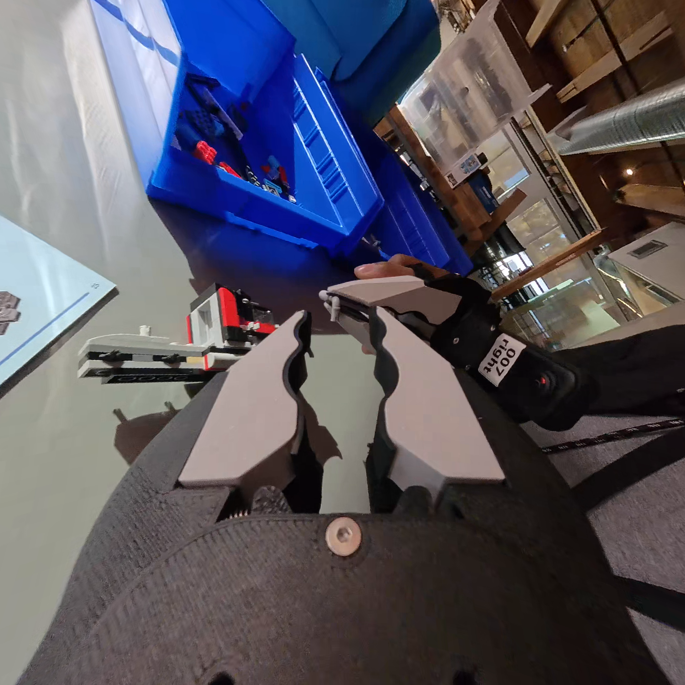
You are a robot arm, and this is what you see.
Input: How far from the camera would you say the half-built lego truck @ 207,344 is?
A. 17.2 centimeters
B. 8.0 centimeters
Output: A
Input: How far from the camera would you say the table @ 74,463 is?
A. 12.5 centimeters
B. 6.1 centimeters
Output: A
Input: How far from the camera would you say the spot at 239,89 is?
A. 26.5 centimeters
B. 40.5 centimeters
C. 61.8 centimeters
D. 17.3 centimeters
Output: B
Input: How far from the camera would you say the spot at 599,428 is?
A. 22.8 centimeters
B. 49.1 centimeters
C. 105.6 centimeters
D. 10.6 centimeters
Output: A
